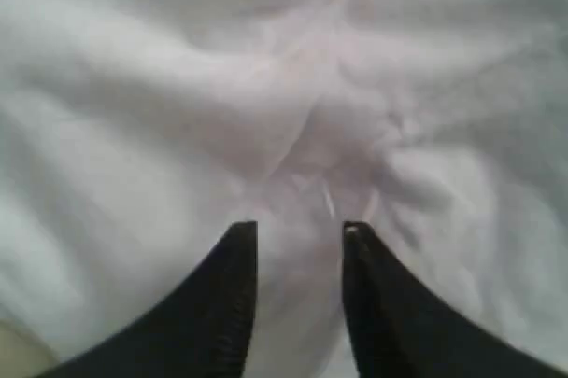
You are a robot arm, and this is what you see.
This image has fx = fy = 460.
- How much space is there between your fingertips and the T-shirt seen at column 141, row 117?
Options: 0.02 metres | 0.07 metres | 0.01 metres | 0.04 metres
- 0.07 metres
